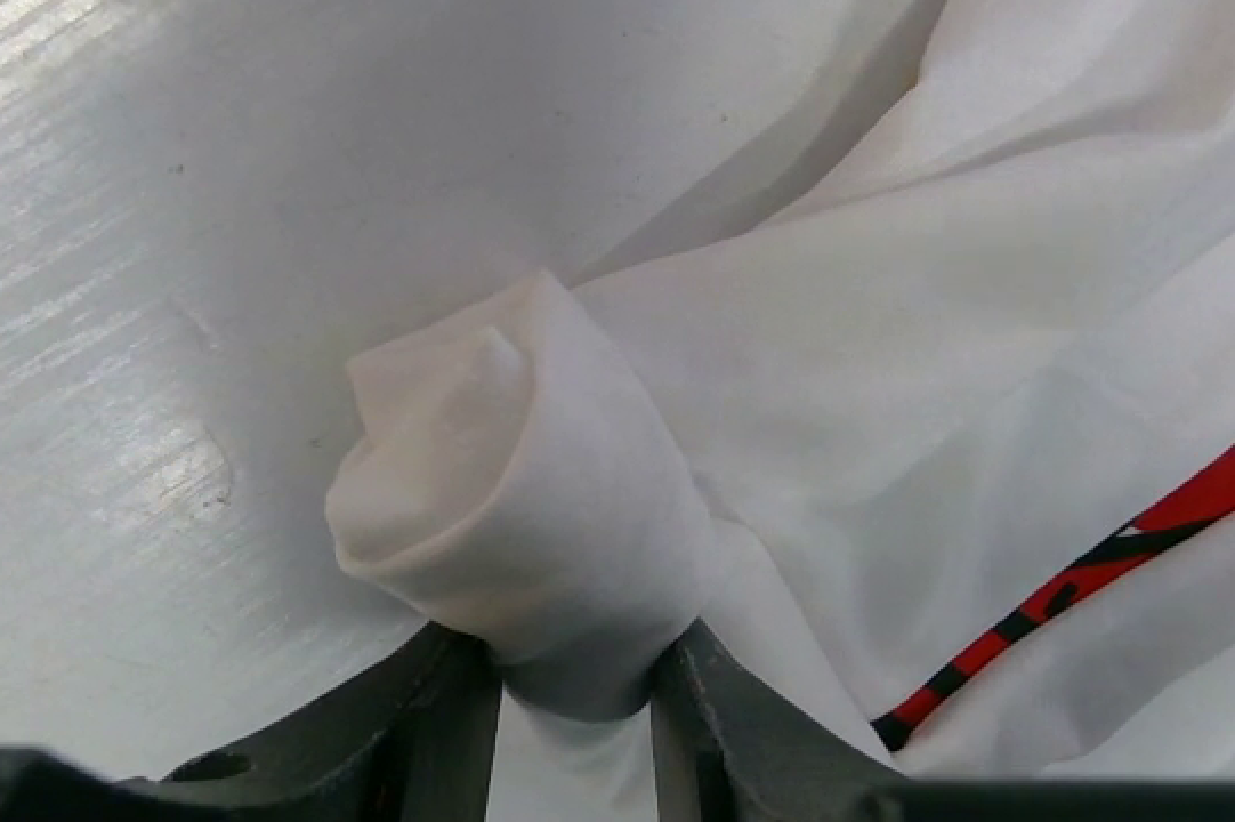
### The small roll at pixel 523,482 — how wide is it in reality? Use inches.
about 1.9 inches

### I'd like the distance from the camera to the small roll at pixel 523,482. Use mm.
about 120 millimetres

